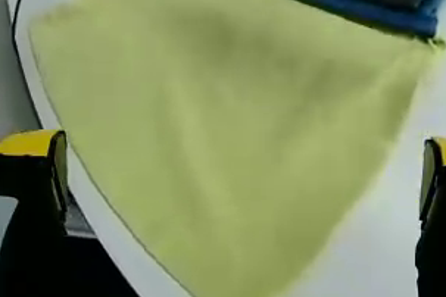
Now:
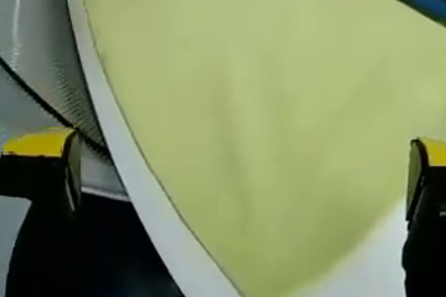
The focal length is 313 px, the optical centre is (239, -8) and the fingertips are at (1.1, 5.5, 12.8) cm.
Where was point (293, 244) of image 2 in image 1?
[255, 257]
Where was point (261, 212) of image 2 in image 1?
[219, 229]
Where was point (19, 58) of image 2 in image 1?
out of view
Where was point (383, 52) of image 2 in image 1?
[318, 65]
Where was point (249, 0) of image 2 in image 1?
[184, 32]
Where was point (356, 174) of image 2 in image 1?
[307, 183]
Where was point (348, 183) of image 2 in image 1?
[299, 192]
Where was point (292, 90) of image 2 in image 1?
[233, 112]
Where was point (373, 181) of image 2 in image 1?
[324, 188]
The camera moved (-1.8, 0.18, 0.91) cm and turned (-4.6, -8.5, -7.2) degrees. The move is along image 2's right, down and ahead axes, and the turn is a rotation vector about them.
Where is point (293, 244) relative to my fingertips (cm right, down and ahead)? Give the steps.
In image 1: (255, 257)
Lens distortion: too large to triangulate
Depth by eye ~ 11.8 cm
Right of the camera ~ 2.7 cm
Down from the camera ~ 12.7 cm
Offset = (right, down, depth) - fingertips = (2.7, 12.7, 11.8) - (1.1, 5.5, 12.8) = (1.6, 7.2, -1.0) cm
Would the fingertips close on that exact spot? no
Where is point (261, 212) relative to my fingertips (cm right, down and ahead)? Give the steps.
In image 1: (219, 229)
Lens distortion: too large to triangulate
Depth by eye ~ 13.5 cm
Right of the camera ~ 1.2 cm
Down from the camera ~ 11.6 cm
Offset = (right, down, depth) - fingertips = (1.2, 11.6, 13.5) - (1.1, 5.5, 12.8) = (0.1, 6.1, 0.7) cm
Would the fingertips close on that exact spot? no
